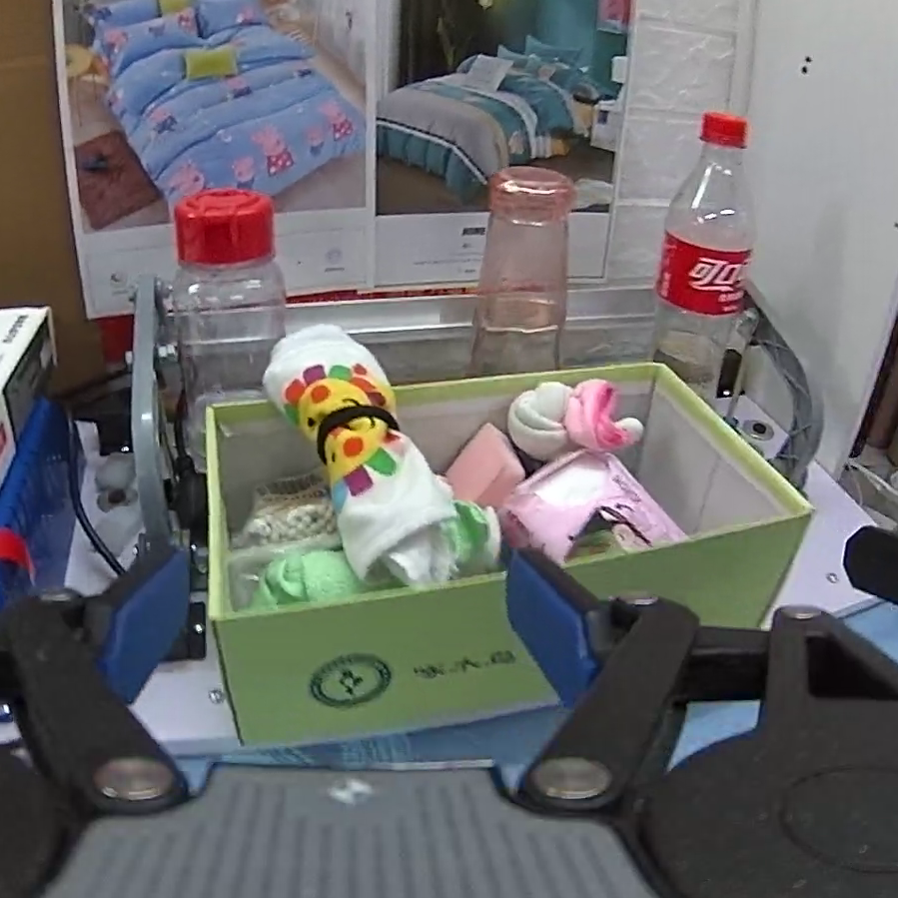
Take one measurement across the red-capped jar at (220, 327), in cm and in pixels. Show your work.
Physical size ≈ 5.8 cm
Edges: (177, 332), (283, 321)
Size in the image = √((283 - 177)² + (332 - 321)²) = 107 px
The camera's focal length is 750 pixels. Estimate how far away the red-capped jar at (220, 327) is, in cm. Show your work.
Distance = focal length × physical size / size in the image = 750 × 5.8 / 107 = 40.7 cm
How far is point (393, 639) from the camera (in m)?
0.272
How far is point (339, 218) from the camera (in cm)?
49.5
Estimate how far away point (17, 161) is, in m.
0.439
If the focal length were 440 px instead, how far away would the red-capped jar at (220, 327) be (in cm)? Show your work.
Distance = focal length × physical size / size in the image = 440 × 5.8 / 107 = 23.9 cm
